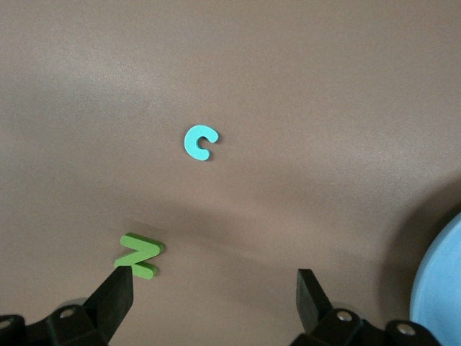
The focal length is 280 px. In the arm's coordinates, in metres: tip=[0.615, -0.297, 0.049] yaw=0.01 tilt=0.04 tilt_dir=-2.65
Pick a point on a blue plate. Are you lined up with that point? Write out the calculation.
Blue plate: at (436, 293)
Going straight down, the gripper lands at: (221, 248)
Error right in the image ≈ 0.164 m
Error up in the image ≈ -0.035 m
Image right, in the arm's axes = (cos(yaw), sin(yaw)) = (cos(0.01), sin(0.01)) = (1.000, 0.010)
Image up, in the arm's axes = (-sin(yaw), cos(yaw)) = (-0.010, 1.000)
Move = error right × image right + error up × image up = 0.164 × (1.000, 0.010) + (-0.035) × (-0.010, 1.000) = (0.164, -0.033) m
Goal = tip + move = (0.615, -0.297) + (0.164, -0.033) = (0.779, -0.330) m
Distance to move = √(0.164² + (-0.033)²) = 0.167 m
Lined up (within 0.02 m)? 0.167 ≥ 0.02, so no
